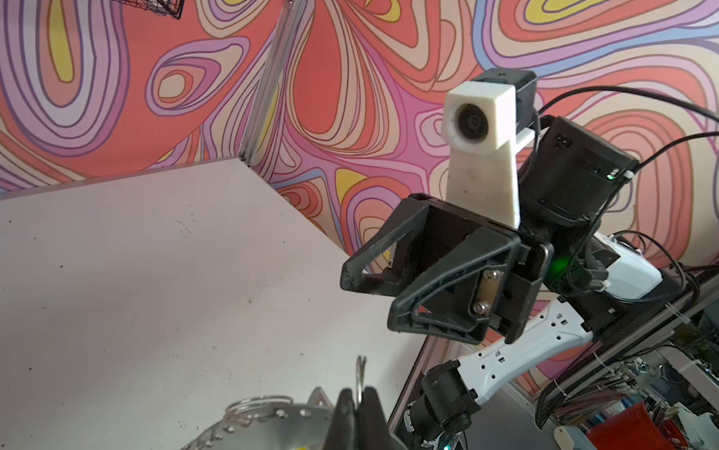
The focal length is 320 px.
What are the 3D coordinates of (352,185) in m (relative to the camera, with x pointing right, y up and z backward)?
(-0.019, 0.100, -0.879)

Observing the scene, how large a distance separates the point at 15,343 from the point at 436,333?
534 mm

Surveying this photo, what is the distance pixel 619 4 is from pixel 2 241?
1046 mm

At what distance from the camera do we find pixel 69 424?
371 mm

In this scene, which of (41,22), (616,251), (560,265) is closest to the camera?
(560,265)

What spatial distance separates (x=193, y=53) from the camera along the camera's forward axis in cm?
70.0

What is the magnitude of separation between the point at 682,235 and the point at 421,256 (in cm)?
65.4

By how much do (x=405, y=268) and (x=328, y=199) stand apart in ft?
2.366

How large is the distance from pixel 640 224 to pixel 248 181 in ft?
2.917

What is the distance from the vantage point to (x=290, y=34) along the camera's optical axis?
2.769ft

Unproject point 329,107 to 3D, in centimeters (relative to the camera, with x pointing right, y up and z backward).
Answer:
(-7.8, 28.7, -85.0)

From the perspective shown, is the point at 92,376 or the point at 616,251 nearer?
the point at 616,251

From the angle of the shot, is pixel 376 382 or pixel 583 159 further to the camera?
pixel 376 382

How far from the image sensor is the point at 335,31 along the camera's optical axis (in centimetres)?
79.1

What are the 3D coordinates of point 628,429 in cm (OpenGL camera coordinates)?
(59.2, -42.1, -72.2)

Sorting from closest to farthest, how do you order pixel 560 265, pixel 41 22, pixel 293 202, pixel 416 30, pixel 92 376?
pixel 560 265 → pixel 92 376 → pixel 41 22 → pixel 416 30 → pixel 293 202

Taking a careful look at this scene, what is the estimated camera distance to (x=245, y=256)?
2.271ft

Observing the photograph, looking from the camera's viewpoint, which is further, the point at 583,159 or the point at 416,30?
the point at 416,30

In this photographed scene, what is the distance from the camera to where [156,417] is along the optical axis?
0.415 m

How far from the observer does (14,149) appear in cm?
53.6

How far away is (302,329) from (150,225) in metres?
0.358

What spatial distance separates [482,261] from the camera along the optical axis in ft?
0.588

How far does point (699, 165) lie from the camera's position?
0.563 meters
